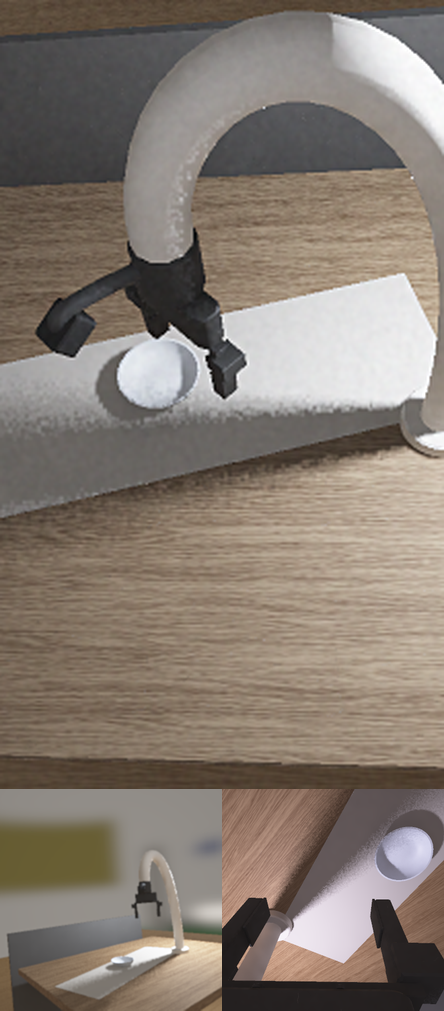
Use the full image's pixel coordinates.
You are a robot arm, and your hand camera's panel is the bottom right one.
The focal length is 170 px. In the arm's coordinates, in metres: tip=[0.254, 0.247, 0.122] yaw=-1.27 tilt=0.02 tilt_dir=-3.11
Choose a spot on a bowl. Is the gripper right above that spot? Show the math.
Bowl: at (403, 854)
Spot straight below the gripper: (333, 836)
Offset right in the image ≈ 0.138 m
Offset up in the image ≈ -0.032 m
Image right, in the arm's axes = (cos(yaw), sin(yaw)) = (cos(-1.27), sin(-1.27)) = (0.296, -0.955)
Image up, in the arm's axes = (-sin(yaw), cos(yaw)) = (0.955, 0.296)
Move = offset right · image right + offset up · image up = 0.138 · (0.296, -0.955) + (-0.032) · (0.955, 0.296) = (0.010, -0.141) m
Target = tip + move = (0.254, 0.247) + (0.010, -0.141) = (0.264, 0.106) m
Length of the move = √(0.010² + (-0.141)²) = 0.141 m
Lined up (within 0.02 m)? 0.141 ≥ 0.02, so no
